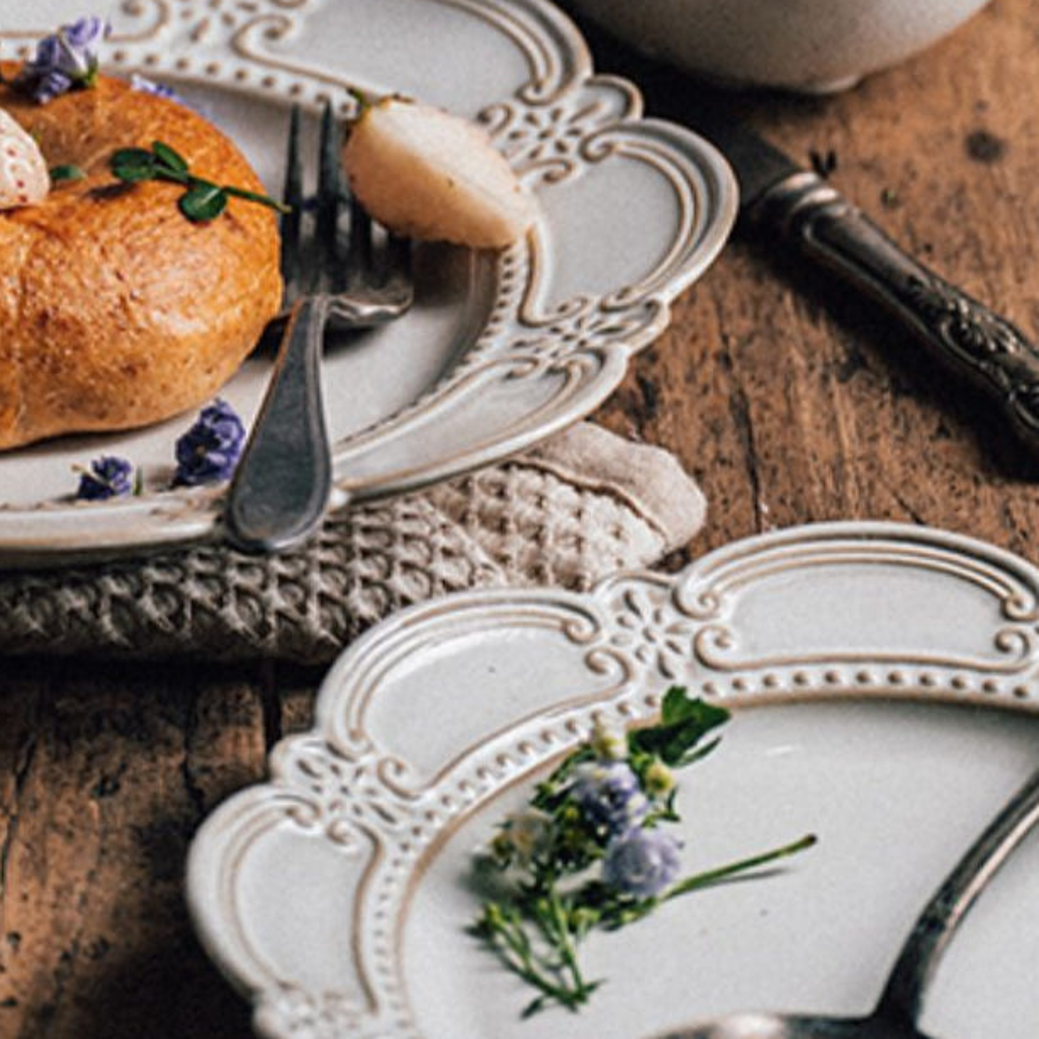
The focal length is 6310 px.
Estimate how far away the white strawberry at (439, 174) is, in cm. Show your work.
Edges: (345, 145), (535, 215)
Real span ≈ 3.8 cm
Span in pixels = √((535 - 345)² + (215 - 145)²) = 202 px
Depth = focal length · real span / span in pixels = 6310 · 3.8 / 202 = 118.7 cm
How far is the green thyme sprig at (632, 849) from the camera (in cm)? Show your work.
Edges: (475, 891), (728, 712)
Real span ≈ 5.3 cm
Span in pixels = √((728 - 475)² + (891 - 712)²) = 310 px
Depth = focal length · real span / span in pixels = 6310 · 5.3 / 310 = 107.9 cm
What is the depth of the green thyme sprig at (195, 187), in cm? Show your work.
Edges: (109, 161), (281, 212)
Real span ≈ 3.3 cm
Span in pixels = √((281 - 109)² + (212 - 161)²) = 179 px
Depth = focal length · real span / span in pixels = 6310 · 3.3 / 179 = 116.3 cm
